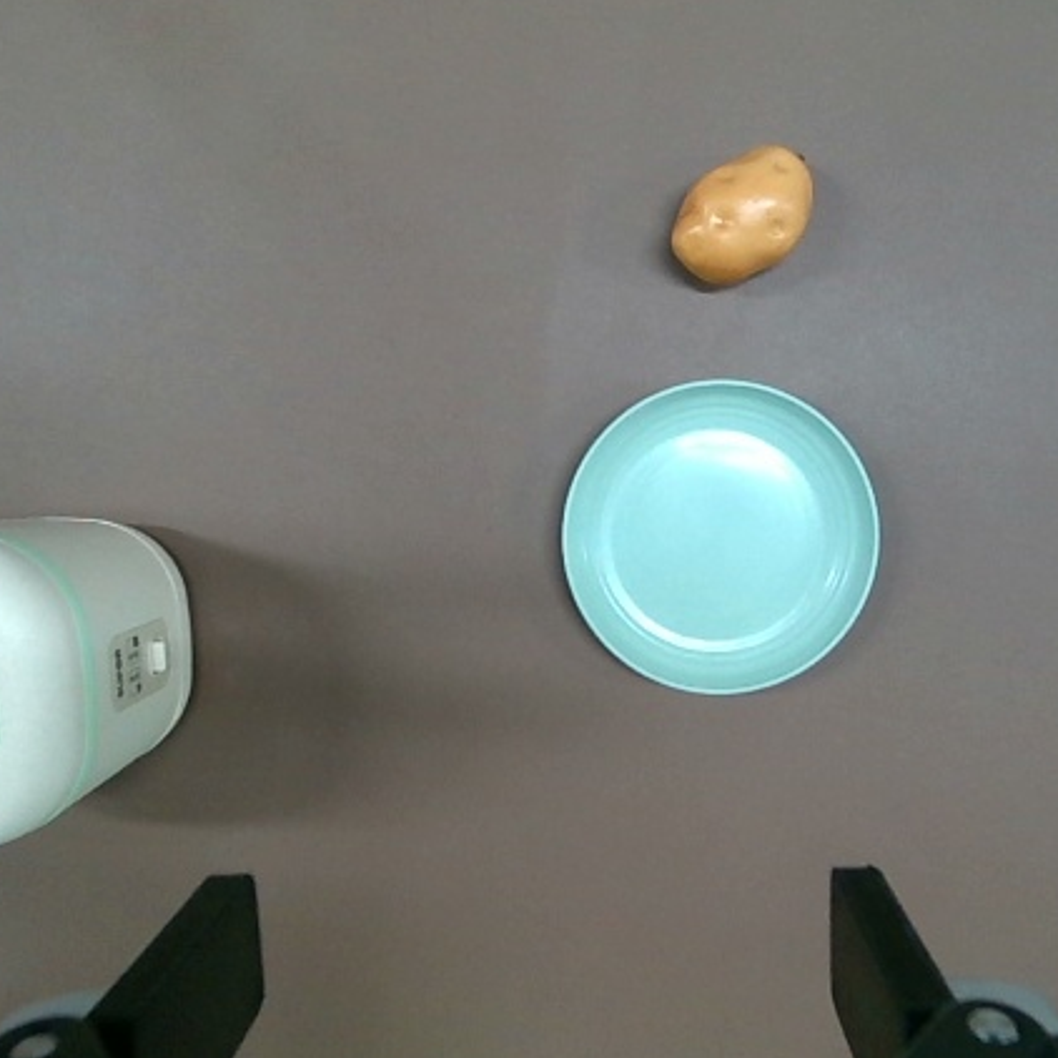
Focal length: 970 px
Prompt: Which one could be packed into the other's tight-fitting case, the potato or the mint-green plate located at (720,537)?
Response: The potato

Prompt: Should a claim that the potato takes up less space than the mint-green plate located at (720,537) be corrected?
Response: No

